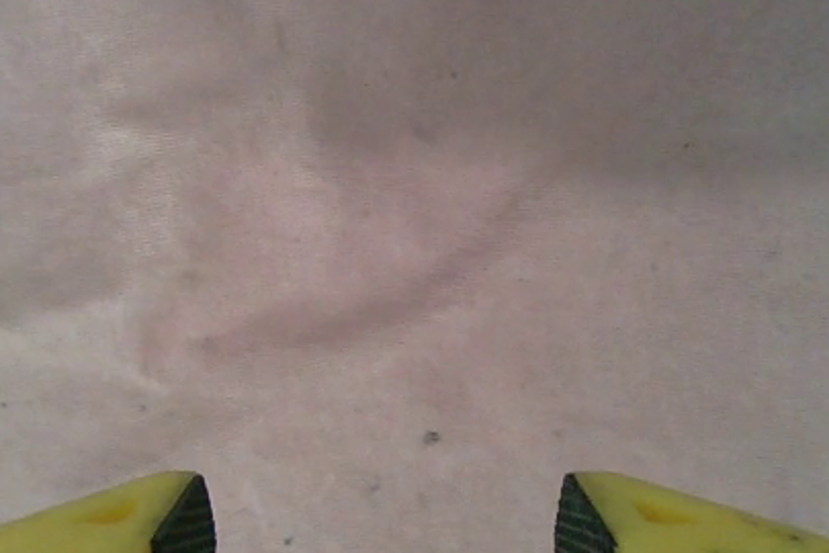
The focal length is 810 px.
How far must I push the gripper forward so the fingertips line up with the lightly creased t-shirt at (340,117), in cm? 9.7
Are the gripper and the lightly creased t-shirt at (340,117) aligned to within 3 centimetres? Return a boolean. True
